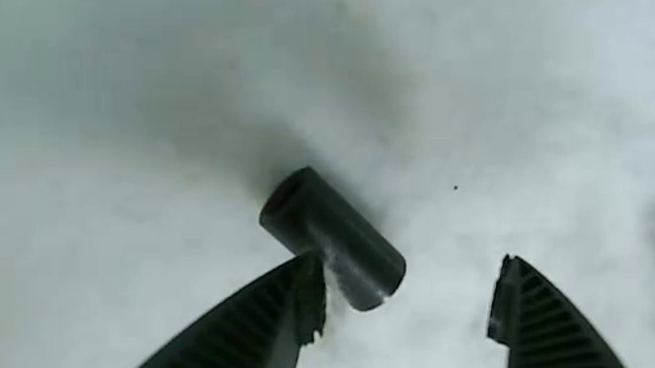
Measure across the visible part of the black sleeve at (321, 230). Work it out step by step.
Physical size ≈ 3.7 cm
Endpoints: (276, 187), (391, 295)
Size in pixels = √((391 − 276)² + (295 − 187)²) = 158 px
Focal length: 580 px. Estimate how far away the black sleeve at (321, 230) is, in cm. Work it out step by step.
Distance from the camera = focal length × physical size ÷ size in pixels = 580 × 3.7 ÷ 158 = 13.6 cm
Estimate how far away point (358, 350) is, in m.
0.154
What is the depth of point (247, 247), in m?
0.138
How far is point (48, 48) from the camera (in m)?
0.115
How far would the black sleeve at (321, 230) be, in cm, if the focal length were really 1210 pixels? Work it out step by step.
Distance from the camera = focal length × physical size ÷ size in pixels = 1210 × 3.7 ÷ 158 = 28.3 cm
